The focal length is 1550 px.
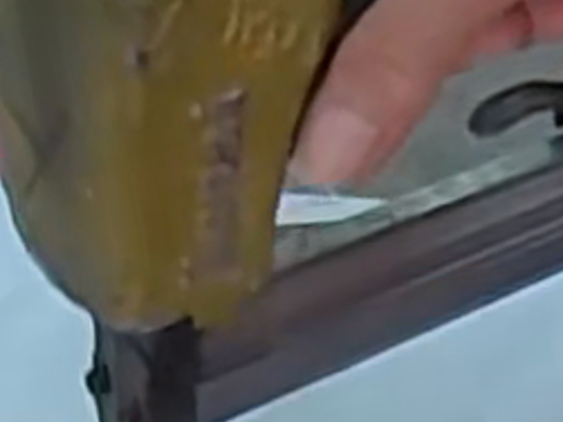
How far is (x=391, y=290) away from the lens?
387 millimetres

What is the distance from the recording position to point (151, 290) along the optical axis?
311 mm

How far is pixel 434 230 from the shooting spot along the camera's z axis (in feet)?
1.286

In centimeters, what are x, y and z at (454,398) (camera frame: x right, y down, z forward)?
(5.3, 5.7, 48.3)

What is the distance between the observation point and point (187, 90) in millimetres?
285

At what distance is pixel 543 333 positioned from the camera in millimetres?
495

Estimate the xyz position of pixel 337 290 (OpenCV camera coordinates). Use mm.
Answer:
(13, 19, 377)

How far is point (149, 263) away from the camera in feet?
1.010

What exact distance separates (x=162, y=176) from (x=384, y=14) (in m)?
0.057

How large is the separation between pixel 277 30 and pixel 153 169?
1.38 inches

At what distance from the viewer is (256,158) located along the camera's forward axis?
1.000 ft

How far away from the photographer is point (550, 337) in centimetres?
49.4

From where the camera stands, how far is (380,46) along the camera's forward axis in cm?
31.3

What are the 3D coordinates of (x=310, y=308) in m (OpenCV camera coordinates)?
(0.007, 0.023, 0.373)
